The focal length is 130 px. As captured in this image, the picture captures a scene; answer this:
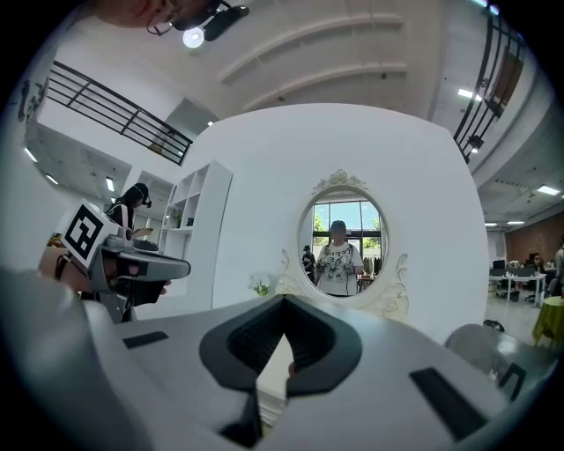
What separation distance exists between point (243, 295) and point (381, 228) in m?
0.894

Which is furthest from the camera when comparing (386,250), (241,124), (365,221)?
(241,124)

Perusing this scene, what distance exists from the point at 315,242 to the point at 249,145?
1.162 meters

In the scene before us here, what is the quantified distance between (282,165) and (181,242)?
1433 millimetres

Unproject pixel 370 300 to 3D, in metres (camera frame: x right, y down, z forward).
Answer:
(0.385, 0.322, 0.487)

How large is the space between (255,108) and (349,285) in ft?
18.023

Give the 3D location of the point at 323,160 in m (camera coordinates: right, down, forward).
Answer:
(0.253, -0.424, 0.766)

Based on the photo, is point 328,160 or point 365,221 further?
point 328,160

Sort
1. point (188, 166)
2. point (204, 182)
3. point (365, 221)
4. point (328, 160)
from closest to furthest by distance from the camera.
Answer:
point (365, 221)
point (328, 160)
point (204, 182)
point (188, 166)

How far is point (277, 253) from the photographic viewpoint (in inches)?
30.03

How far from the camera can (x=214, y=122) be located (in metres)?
2.201

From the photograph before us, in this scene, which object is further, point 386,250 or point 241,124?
point 241,124

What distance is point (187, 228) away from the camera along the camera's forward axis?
37.30 inches

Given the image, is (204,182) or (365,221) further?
(204,182)

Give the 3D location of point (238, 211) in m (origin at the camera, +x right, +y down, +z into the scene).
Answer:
(-0.355, -0.129, 1.015)

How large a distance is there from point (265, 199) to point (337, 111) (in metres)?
0.945

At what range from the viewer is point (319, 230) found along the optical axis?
0.701 m

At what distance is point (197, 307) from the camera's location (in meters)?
0.884

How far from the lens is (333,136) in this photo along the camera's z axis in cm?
78.1

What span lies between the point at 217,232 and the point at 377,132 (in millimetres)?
1422

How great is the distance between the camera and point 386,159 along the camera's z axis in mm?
591

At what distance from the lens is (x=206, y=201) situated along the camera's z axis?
100.1 centimetres
